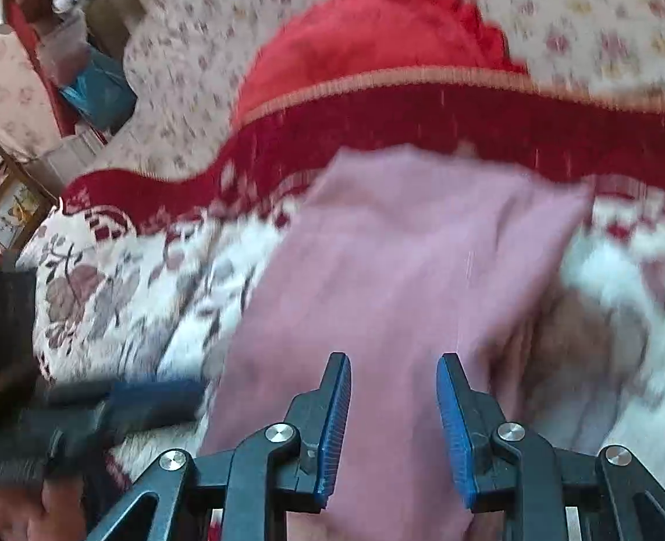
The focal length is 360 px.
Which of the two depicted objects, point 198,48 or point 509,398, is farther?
point 198,48

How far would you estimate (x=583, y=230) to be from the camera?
0.23m

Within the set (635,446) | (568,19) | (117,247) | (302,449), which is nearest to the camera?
(302,449)

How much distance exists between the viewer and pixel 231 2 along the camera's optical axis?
0.49 meters

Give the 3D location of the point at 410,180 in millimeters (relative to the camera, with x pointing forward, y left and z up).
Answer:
(262, -58, 68)

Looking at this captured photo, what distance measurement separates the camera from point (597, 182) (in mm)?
236

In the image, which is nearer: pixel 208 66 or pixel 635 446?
pixel 635 446

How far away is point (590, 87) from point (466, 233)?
238 millimetres

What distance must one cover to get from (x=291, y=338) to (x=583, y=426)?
0.18 m

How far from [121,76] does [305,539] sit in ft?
4.20

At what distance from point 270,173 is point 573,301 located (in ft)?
1.00

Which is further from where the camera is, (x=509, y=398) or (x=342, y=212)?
(x=342, y=212)

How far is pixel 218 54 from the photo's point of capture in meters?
0.56

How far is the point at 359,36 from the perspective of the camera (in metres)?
0.30

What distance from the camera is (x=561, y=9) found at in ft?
0.81

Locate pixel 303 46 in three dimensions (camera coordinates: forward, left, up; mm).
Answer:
(342, 41, 247)

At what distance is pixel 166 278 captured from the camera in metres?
0.38

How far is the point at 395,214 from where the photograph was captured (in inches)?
10.11

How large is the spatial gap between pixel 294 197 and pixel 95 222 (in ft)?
1.61

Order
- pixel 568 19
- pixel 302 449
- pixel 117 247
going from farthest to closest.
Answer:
pixel 117 247 → pixel 568 19 → pixel 302 449

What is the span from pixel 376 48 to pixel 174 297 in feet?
1.05

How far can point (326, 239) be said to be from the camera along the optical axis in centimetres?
26.3

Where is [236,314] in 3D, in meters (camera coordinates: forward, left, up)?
(0.296, 0.082, -0.037)
